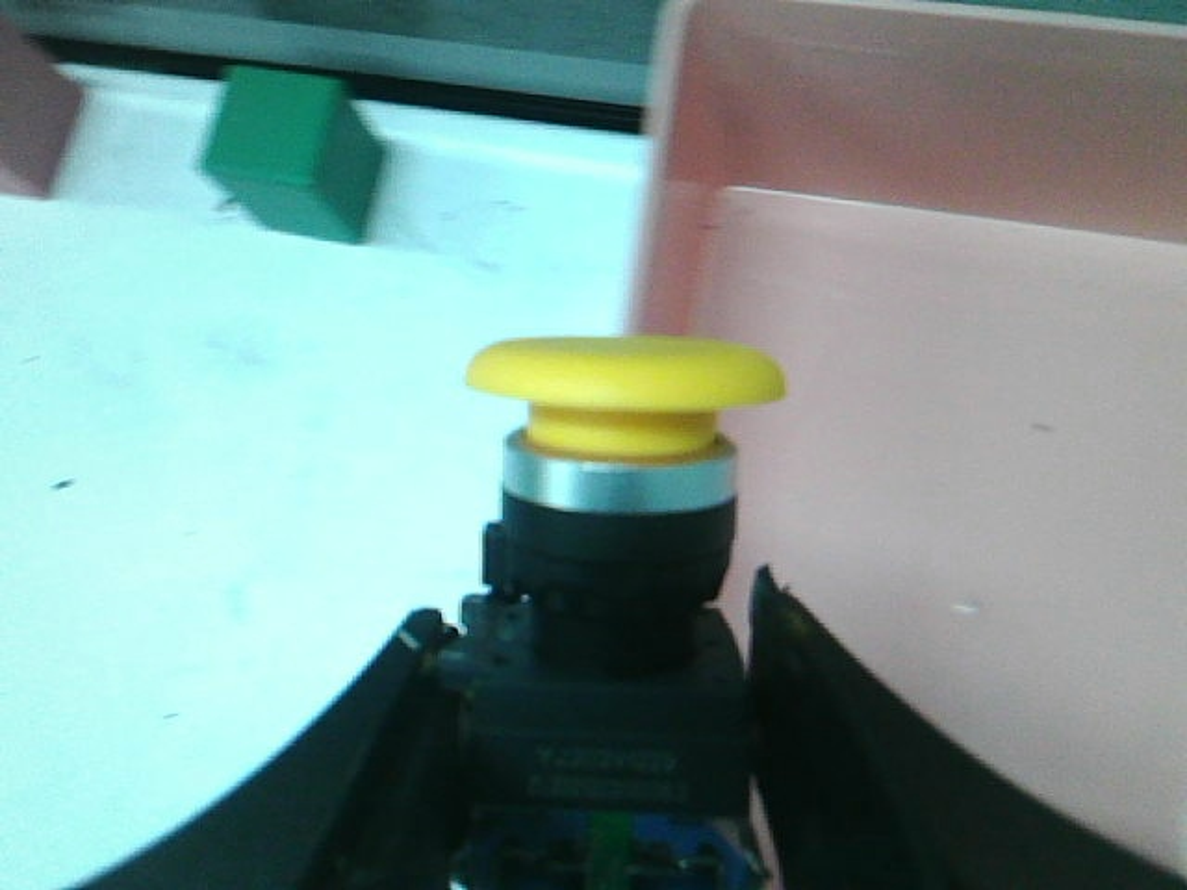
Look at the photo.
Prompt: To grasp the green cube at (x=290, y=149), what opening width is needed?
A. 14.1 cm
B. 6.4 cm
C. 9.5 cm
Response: B

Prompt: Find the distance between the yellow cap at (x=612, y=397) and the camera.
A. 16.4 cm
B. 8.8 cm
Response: B

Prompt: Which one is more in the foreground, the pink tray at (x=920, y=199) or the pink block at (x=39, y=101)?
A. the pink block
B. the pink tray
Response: B

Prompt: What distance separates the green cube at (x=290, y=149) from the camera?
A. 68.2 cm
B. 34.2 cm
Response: B

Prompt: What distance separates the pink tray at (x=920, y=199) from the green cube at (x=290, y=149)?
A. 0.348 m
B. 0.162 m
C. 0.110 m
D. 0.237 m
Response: D

